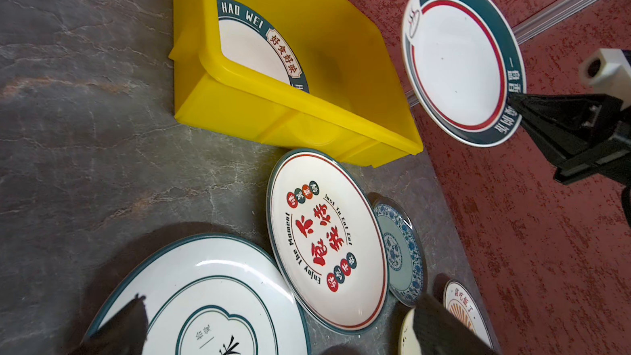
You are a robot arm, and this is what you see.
(1) Sharing only one half of the picture, right or left, which half would mostly leave out the teal-rimmed plate at pixel (462,59)?
Solution: Left
(2) If you stood opposite the camera facing the lens, which side is the teal-rimmed plate at pixel (462,59) on, left or right?
Solution: Left
